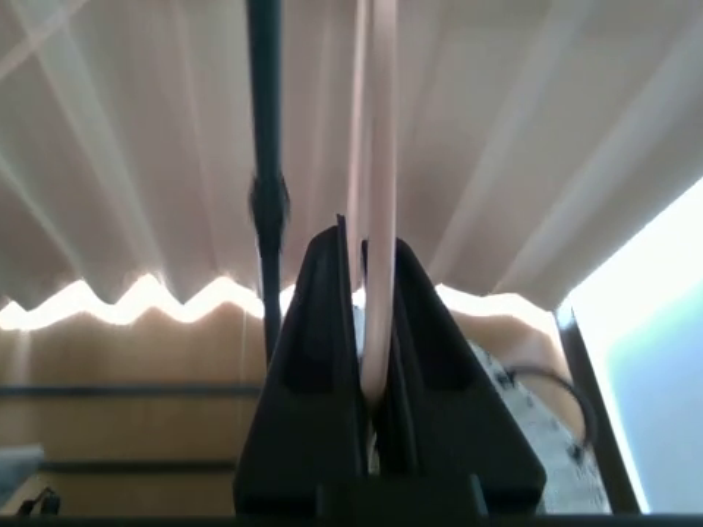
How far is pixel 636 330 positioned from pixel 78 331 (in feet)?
3.943

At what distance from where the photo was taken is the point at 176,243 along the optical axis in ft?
3.246

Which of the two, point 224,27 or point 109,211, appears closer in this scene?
point 224,27

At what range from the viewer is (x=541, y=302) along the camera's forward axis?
4.116ft

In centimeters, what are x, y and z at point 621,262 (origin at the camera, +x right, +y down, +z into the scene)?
(57.2, -0.1, 105.2)

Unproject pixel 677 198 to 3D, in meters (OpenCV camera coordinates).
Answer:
(0.586, -0.118, 0.898)

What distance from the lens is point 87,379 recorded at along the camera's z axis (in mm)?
1023

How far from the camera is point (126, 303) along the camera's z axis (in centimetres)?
110.3

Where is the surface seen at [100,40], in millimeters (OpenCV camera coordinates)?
(-300, -267, 552)

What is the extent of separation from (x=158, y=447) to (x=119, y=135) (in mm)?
652

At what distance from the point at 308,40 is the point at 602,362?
0.917 metres

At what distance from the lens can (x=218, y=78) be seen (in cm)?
63.5

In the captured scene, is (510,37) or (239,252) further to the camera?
(239,252)

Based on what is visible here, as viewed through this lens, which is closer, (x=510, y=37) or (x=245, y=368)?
(x=510, y=37)

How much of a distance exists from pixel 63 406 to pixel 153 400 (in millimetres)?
187

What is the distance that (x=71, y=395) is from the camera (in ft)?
3.290

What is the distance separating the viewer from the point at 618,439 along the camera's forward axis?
99.0 cm

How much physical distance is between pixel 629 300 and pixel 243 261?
2.698 ft

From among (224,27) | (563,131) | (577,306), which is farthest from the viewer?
(577,306)

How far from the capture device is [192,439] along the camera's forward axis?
1005 mm

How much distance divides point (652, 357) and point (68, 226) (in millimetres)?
1143

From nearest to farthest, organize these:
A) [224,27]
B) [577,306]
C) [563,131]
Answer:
[224,27] < [563,131] < [577,306]

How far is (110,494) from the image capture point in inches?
36.56
